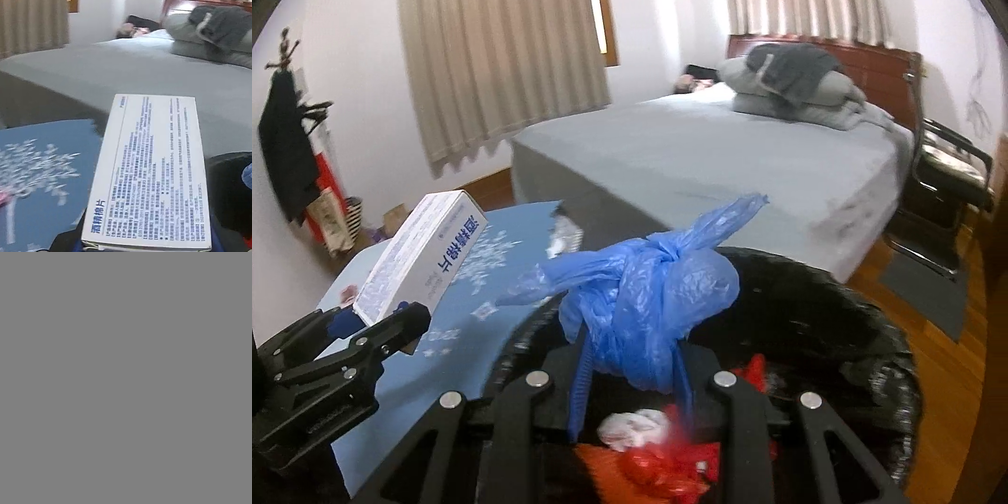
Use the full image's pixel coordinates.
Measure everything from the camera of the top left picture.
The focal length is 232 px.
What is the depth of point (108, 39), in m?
2.65
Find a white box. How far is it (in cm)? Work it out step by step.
Location: (152, 173)
Endpoints: (94, 177), (206, 182)
Span in pixels = sqrt((206 - 94)^2 + (182 - 177)^2) = 112 px
Real span ≈ 5.3 cm
Depth = focal length * real span / span in pixels = 232 * 5.3 / 112 = 11.0 cm
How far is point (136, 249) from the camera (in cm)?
8.7
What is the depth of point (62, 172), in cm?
31.9
